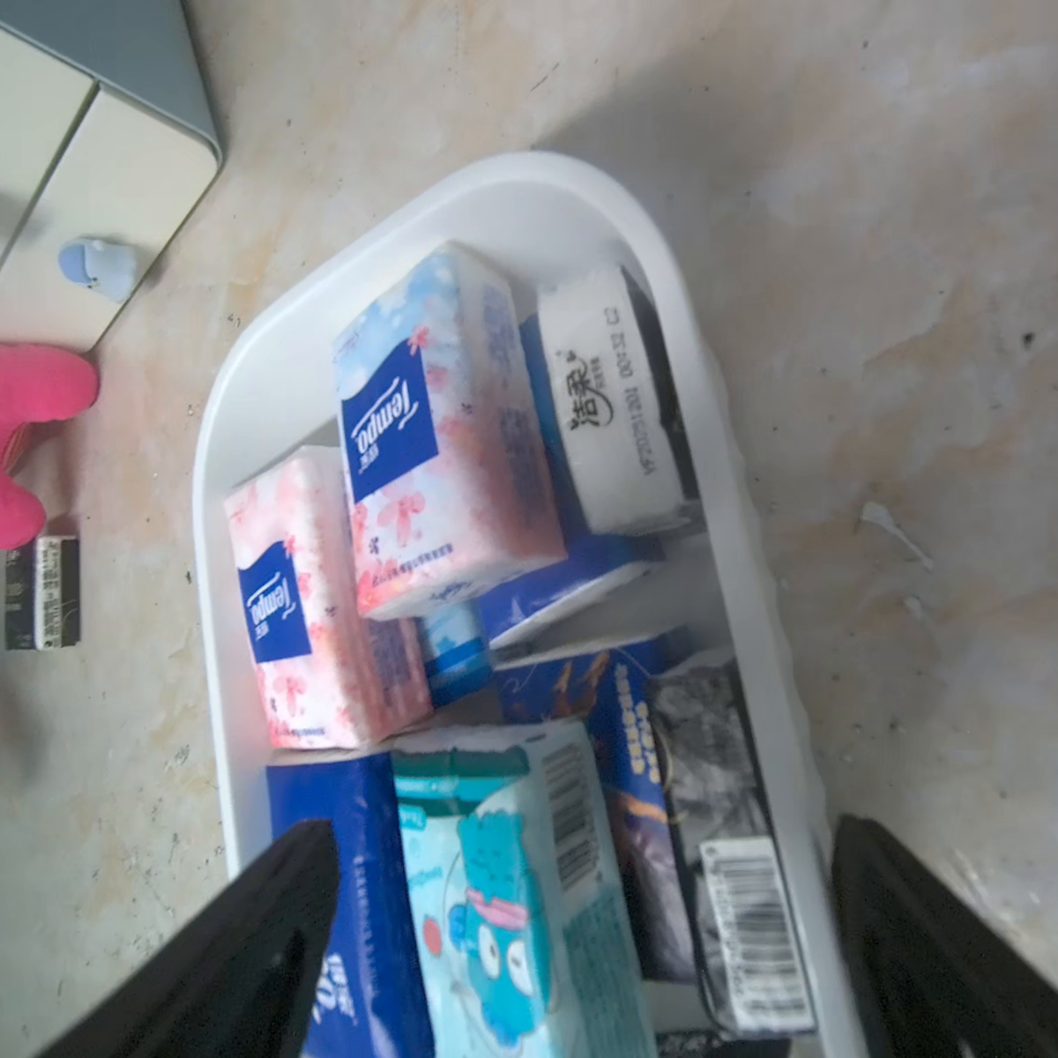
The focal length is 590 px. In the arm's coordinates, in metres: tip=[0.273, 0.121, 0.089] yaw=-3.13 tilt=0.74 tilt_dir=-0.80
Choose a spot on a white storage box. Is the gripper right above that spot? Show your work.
White storage box: pixel (216, 431)
Spot straight below the gripper: (649, 786)
Gap right in the picture ≈ -0.135 m
Gap up in the picture ≈ 0.079 m
Picture right, in the arm's axes = (cos(yaw), sin(yaw)) = (cos(-3.13), sin(-3.13)) = (-1.000, -0.012)
Picture up, in the arm's axes = (-sin(yaw), cos(yaw)) = (0.012, -1.000)
Move = gap right × picture right + gap up × picture up = -0.135 × (-1.000, -0.012) + 0.079 × (0.012, -1.000) = (0.136, -0.077) m
New position = tip + move = (0.273, 0.121) + (0.136, -0.077) = (0.409, 0.044) m
Length of the move = √(0.136² + (-0.077)²) = 0.156 m
Lined up (within 0.02 m)? 0.156 ≥ 0.02, so no
